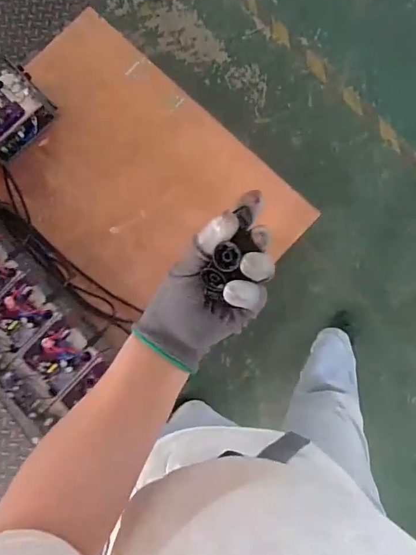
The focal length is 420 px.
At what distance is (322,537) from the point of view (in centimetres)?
22.4

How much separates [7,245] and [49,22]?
2.751ft

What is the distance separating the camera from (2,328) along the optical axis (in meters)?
1.026

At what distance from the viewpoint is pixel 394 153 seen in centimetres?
128.3

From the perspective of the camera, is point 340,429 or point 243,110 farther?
point 243,110

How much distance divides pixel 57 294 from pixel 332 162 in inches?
35.31

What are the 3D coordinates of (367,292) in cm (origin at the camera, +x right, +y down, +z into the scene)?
(48.9, 3.9, 133.3)

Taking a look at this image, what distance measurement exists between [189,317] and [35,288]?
2.623 feet

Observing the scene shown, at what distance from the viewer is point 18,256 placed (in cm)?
104.7

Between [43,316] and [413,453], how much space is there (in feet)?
3.674

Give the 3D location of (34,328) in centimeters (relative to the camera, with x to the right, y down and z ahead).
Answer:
(-43.1, 12.4, 103.3)

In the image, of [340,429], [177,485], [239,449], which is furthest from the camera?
[340,429]

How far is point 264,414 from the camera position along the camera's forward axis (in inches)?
51.07

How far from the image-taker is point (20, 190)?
118.8cm

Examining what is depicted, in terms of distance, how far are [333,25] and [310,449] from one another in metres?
1.414

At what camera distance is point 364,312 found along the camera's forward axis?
1338mm

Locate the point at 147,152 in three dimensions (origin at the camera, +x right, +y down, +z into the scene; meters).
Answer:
(-0.183, -0.380, 1.223)

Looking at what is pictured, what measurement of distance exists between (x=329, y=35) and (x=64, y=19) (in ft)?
2.982

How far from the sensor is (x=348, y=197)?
130.1cm

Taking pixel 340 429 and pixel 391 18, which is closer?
pixel 340 429

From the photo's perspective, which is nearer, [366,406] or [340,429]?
[340,429]

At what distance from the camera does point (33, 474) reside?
326mm

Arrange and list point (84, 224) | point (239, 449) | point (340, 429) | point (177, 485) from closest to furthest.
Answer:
point (177, 485)
point (239, 449)
point (340, 429)
point (84, 224)
